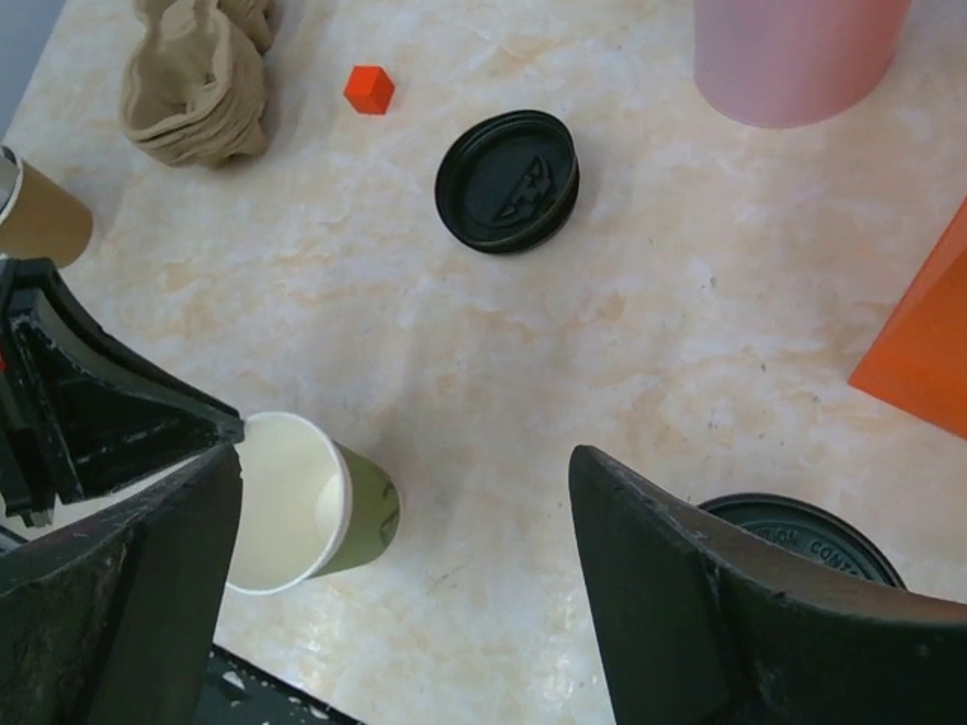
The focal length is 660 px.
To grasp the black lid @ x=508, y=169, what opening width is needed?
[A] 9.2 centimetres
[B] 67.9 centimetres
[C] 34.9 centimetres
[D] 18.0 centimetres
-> A
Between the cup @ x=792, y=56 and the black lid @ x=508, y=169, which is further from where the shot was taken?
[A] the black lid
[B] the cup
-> A
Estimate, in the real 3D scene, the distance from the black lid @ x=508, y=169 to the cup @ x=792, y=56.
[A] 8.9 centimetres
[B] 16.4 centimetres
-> B
